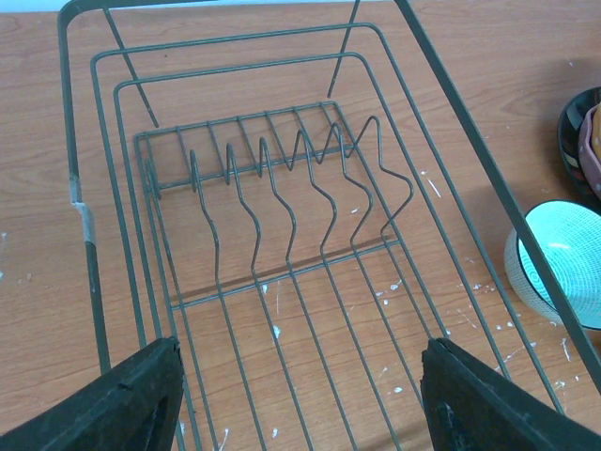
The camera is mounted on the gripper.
Prompt: How far does the pale blue-green bowl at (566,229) sit to either side of the jaws (cm)? Round it.
Response: right 25

Prompt: Could you work out how far sideways the hand must move to line up with the dish rack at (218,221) (cm)? Round it.
Response: left 7

Prompt: Approach-axis distance from fingertips to the dish rack, please. Answer in cm. Round it.
Response: 23

